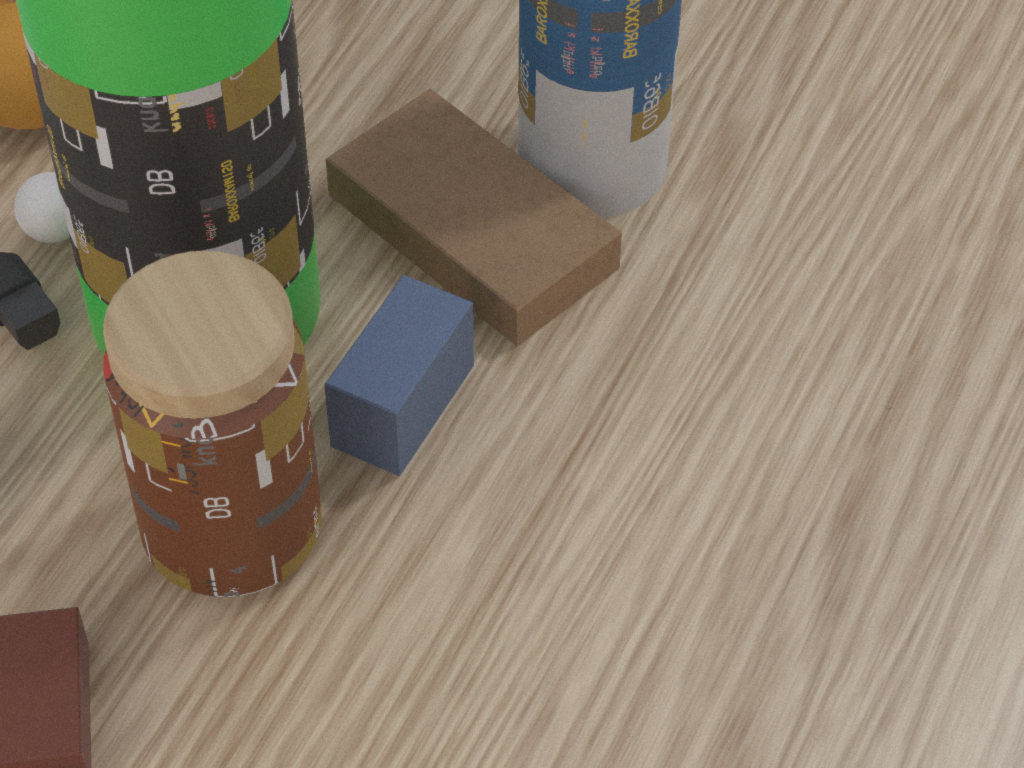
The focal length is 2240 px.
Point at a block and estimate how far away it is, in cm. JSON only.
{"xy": [400, 375], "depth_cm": 78.3}
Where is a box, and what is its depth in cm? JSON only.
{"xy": [474, 215], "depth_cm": 85.1}
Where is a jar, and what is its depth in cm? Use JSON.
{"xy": [214, 421], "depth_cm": 69.2}
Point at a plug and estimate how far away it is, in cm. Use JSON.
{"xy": [25, 304], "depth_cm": 83.0}
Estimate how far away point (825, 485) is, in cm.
80.3
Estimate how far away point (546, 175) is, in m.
0.870
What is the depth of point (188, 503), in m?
0.722
